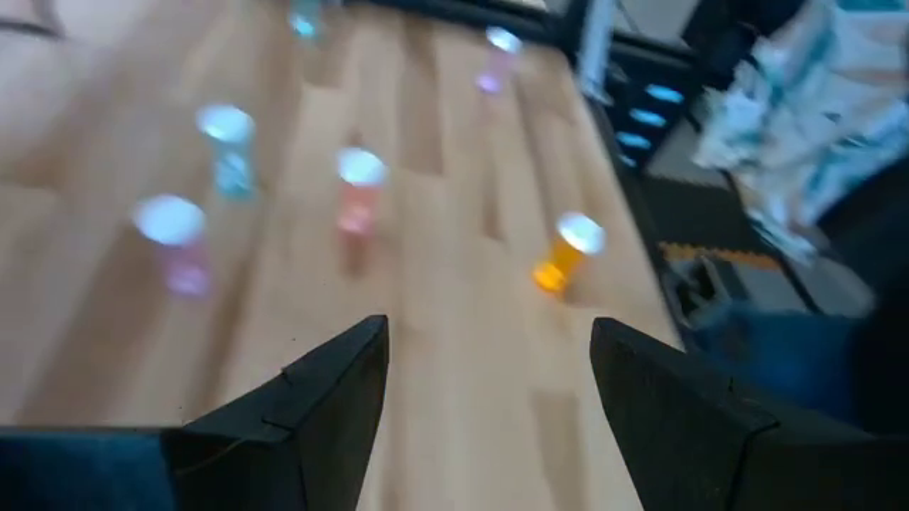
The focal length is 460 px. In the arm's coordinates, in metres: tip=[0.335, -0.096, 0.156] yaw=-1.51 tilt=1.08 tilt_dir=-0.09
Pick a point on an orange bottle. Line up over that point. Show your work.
Orange bottle: at (565, 256)
Spot straight below the gripper: (391, 510)
Offset right in the picture ≈ 0.103 m
Offset up in the picture ≈ 0.157 m
Picture right, in the arm's axes = (cos(yaw), sin(yaw)) = (cos(-1.51), sin(-1.51)) = (0.061, -0.998)
Picture up, in the arm's axes = (-sin(yaw), cos(yaw)) = (0.998, 0.061)
Move = offset right × picture right + offset up × picture up = 0.103 × (0.061, -0.998) + 0.157 × (0.998, 0.061) = (0.163, -0.093) m
Target = tip + move = (0.335, -0.096) + (0.163, -0.093) = (0.498, -0.189) m
Length of the move = √(0.163² + (-0.093)²) = 0.188 m
Lined up already (within 0.02 m)? 0.188 ≥ 0.02, so no
